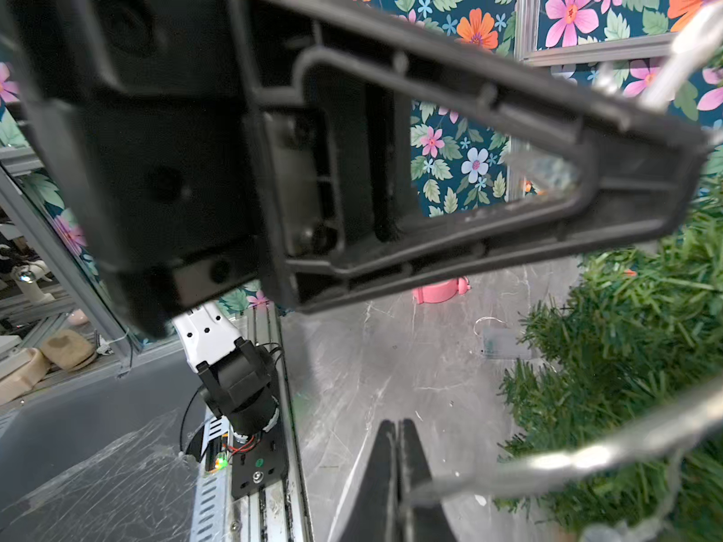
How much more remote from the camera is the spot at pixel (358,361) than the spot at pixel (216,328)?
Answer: 6.3 inches
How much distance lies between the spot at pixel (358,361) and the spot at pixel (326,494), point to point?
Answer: 8.2 inches
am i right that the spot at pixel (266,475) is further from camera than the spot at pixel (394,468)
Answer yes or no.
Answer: yes
